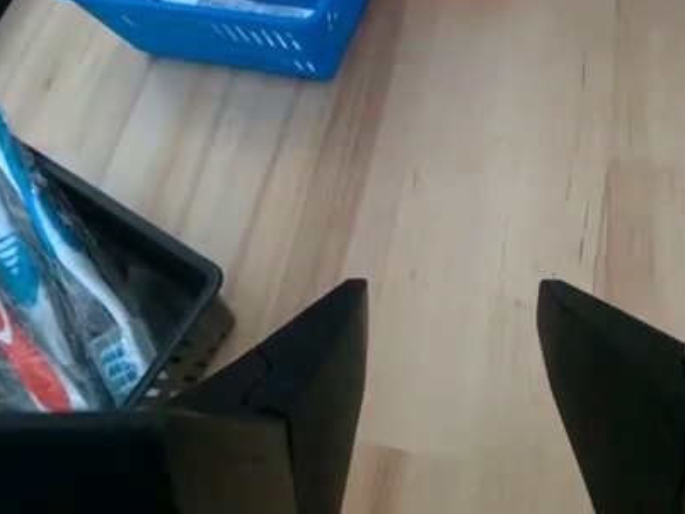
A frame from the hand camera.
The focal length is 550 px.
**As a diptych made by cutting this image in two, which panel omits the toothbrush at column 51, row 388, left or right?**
right

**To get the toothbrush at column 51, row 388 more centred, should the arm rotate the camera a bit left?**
yes

